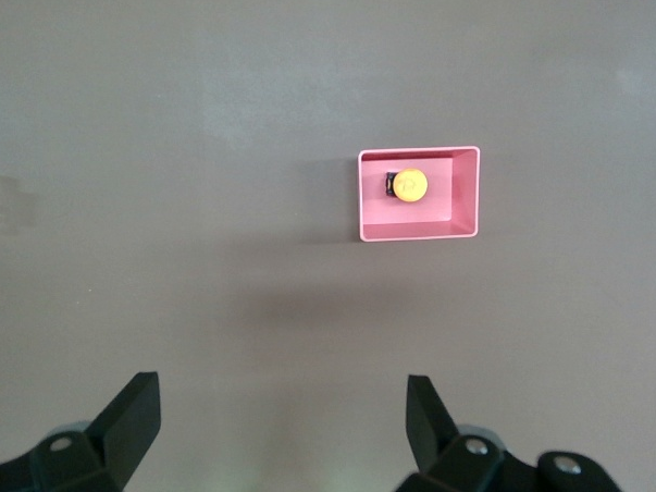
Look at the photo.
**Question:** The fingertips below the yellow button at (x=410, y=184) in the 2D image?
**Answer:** Yes.

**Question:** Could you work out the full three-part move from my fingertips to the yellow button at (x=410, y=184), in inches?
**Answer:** Approximately 4.9 in right, 3.0 in up and 13.0 in forward.

